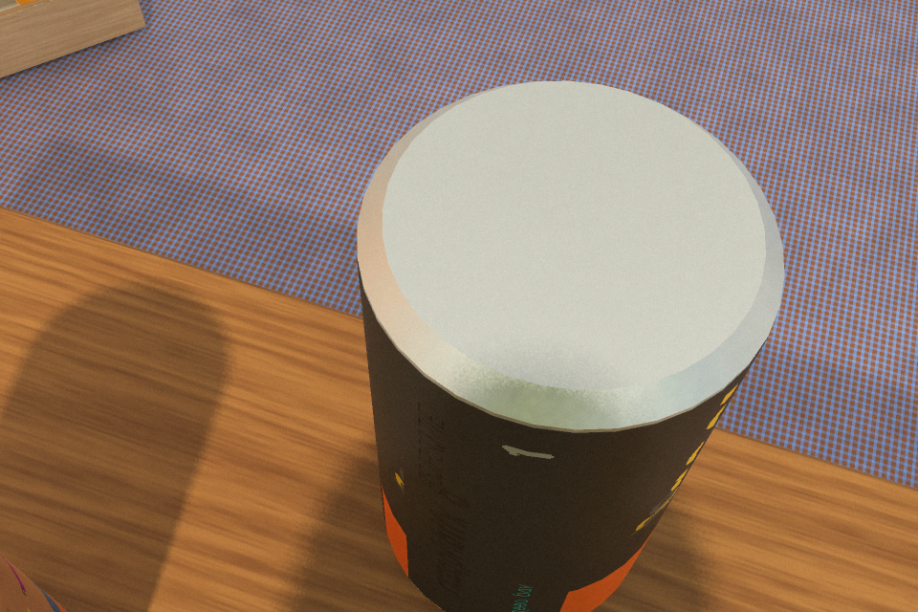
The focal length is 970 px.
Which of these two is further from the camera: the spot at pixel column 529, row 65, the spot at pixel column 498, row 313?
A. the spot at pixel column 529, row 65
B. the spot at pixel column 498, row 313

A. the spot at pixel column 529, row 65

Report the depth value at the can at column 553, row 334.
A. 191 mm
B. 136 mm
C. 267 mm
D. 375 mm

B. 136 mm

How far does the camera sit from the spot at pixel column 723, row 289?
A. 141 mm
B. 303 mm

A. 141 mm

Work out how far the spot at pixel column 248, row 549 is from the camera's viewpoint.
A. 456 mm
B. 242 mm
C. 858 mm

B. 242 mm

